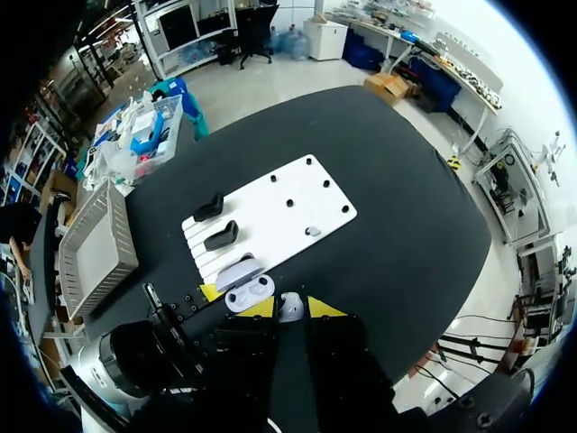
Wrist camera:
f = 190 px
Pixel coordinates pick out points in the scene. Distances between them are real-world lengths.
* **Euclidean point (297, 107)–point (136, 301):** 61.4 cm
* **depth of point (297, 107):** 44.1 cm
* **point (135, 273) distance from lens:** 30.1 cm
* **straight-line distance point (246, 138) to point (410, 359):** 60.6 cm
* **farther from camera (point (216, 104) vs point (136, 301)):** Point (216, 104)
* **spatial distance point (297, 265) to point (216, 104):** 196.0 cm
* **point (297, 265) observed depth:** 31.7 cm
